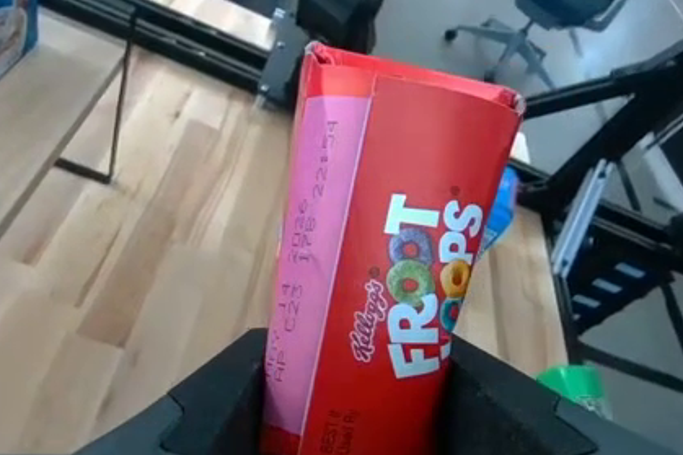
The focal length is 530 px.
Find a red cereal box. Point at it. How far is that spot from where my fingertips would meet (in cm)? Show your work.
Where the fingertips would meet: pixel (353, 354), depth ≈ 11.0 cm
Red cereal box: pixel (405, 128), depth ≈ 8.2 cm
Forward = object depth − fingertip depth = 8.2 − 11.0 = -2.8 cm
Right of the fingertips ≈ 0.5 cm
Down from the fingertips ≈ -4.0 cm
Straight-line distance = √(forward² + right² + down²) = √((-2.8)² + 0.5² + (-4.0)²) = 4.9 cm
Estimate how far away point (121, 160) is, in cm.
52.0
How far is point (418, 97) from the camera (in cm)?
8.2
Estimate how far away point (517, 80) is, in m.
2.96
